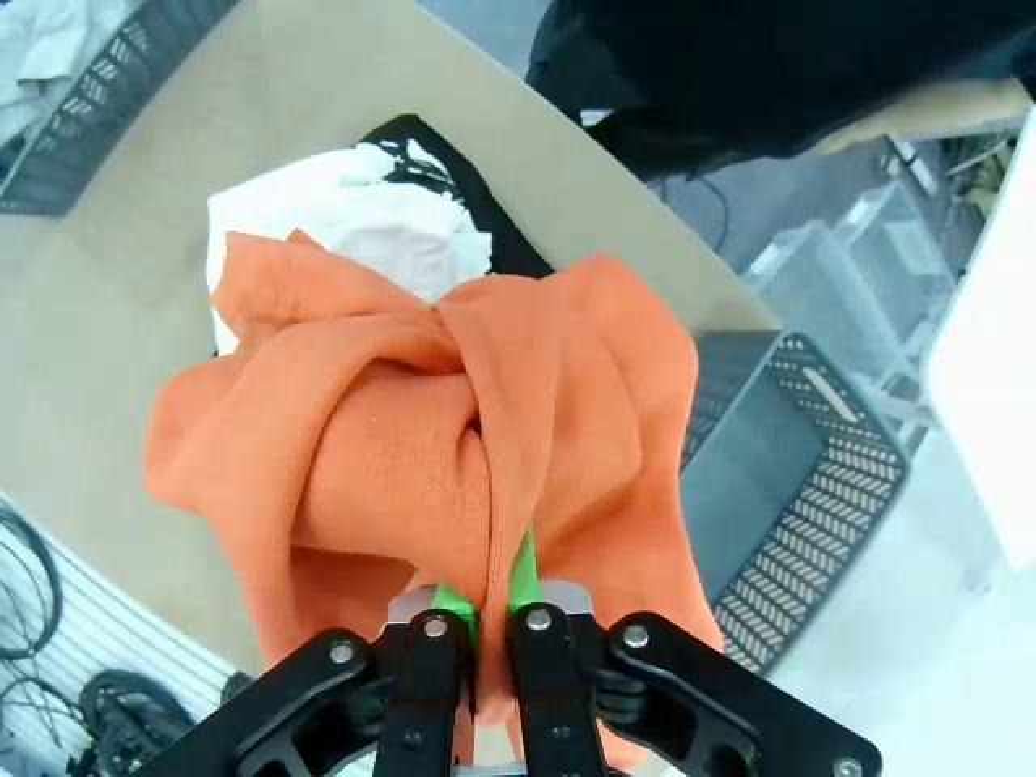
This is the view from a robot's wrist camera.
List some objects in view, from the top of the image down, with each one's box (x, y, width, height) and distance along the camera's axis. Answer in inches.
- gray plastic basket: [0, 0, 238, 217], 12.9 in
- black cloth: [526, 0, 125, 123], 24.9 in
- black cloth: [363, 115, 191, 163], 17.5 in
- clear plastic container: [834, 181, 121, 182], 59.9 in
- clear plastic container: [745, 220, 158, 167], 55.9 in
- gray plastic basket: [681, 332, 227, 340], 22.8 in
- black cable: [0, 499, 63, 161], 21.6 in
- black cable: [78, 670, 116, 107], 22.5 in

